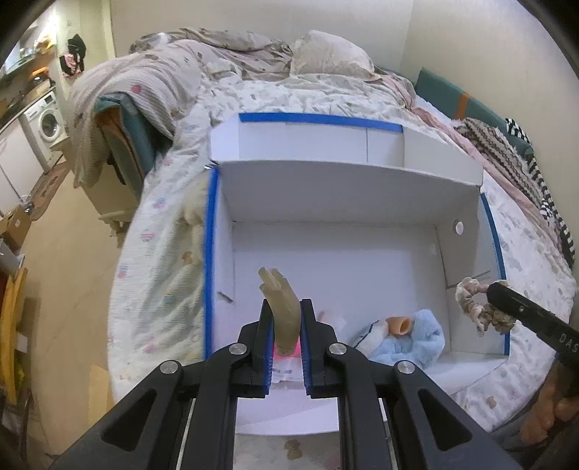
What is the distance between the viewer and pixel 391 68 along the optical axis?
1.281m

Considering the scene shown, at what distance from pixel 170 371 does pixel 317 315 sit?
0.223 meters

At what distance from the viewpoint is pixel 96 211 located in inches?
37.65

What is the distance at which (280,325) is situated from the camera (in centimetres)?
10.3

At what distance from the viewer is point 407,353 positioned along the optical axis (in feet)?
0.653

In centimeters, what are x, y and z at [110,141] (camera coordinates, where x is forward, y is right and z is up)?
(33.8, -38.0, 20.6)

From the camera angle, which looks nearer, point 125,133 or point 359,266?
point 359,266

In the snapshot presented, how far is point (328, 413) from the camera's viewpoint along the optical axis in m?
0.148

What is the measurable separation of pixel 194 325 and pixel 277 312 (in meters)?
0.210

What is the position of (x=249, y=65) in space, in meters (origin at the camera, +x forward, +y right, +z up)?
(0.923, -0.205, 0.892)

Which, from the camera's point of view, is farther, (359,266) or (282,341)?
(359,266)

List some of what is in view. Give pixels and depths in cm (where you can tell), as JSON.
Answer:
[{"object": "tan rubbery hand-shaped toy", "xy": [281, 304], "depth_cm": 10.4}, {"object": "scrunchie", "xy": [477, 307]}, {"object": "white box", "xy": [347, 202], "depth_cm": 26.4}, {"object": "light blue fluffy toy", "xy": [409, 341], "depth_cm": 21.1}, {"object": "pillow", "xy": [329, 56], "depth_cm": 82.1}]

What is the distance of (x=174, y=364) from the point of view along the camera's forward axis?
0.064m

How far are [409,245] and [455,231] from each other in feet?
0.278

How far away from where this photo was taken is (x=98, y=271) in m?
0.761

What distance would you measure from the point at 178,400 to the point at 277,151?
0.398 meters

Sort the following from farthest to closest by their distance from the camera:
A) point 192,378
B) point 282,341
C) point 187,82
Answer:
point 187,82
point 282,341
point 192,378

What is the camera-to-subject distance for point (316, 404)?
0.554ft
